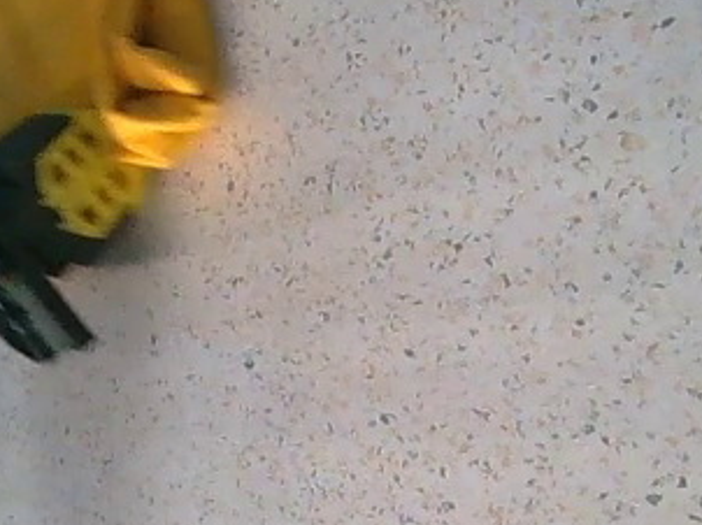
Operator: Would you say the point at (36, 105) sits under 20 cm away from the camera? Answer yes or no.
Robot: no
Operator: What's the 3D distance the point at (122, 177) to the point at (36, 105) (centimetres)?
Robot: 8.6 cm
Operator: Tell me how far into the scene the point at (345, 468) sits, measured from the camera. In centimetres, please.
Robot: 33.7 cm
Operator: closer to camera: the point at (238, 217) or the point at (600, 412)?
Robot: the point at (600, 412)
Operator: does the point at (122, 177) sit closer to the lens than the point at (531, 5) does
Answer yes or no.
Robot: no
